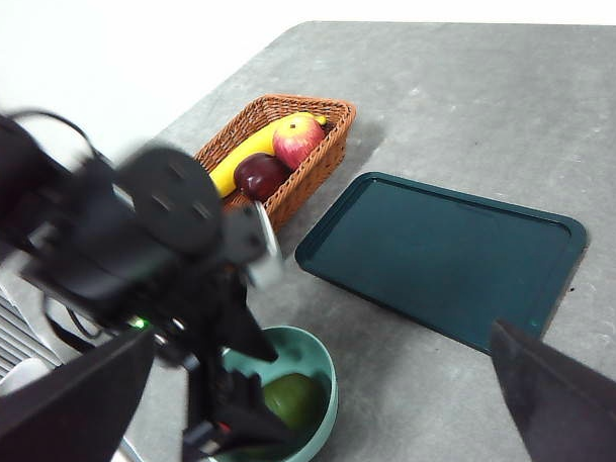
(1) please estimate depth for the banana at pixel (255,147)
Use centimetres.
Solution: That's 61.9 centimetres.
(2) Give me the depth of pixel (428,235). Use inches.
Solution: About 19.1 inches.
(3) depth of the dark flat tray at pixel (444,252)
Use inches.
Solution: It's about 18.2 inches away.
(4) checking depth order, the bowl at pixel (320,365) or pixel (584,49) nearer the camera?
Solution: Pretty sure it's the bowl at pixel (320,365).
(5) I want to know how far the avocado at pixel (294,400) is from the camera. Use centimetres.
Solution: Looks like 36.5 centimetres.
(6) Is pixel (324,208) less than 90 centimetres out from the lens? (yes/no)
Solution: Yes
